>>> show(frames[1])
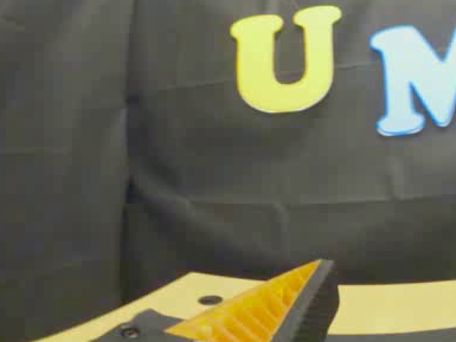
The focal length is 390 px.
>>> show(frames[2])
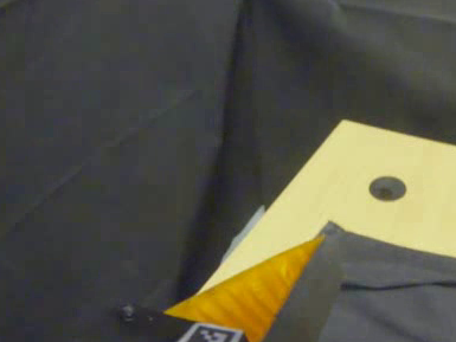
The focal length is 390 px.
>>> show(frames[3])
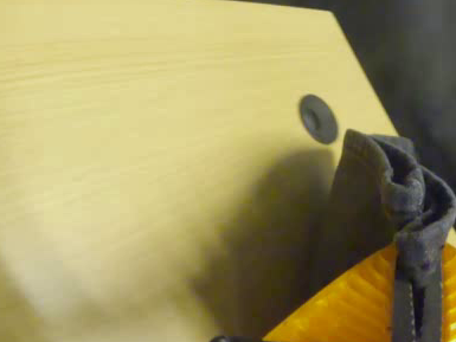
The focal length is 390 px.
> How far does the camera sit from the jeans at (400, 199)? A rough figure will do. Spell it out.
Five inches
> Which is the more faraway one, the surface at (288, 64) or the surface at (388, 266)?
The surface at (288, 64)
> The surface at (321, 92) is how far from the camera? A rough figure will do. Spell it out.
Eighteen inches
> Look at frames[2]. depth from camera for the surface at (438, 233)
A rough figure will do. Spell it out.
Nineteen inches
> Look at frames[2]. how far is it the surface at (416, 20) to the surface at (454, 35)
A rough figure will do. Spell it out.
Four inches
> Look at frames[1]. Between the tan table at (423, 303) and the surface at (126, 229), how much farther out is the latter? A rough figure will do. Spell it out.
Thirty-eight inches
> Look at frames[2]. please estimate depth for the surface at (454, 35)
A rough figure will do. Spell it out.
Twenty-seven inches
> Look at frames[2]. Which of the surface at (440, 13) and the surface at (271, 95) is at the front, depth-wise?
The surface at (440, 13)
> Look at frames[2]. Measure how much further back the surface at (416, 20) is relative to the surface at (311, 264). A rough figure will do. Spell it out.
Twenty-three inches
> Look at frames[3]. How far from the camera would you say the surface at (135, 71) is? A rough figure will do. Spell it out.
Eleven inches
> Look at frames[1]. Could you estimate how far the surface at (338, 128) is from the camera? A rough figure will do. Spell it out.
Forty-three inches
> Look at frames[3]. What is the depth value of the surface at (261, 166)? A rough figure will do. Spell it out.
Thirteen inches
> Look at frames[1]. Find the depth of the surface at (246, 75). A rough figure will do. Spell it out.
Fifty inches
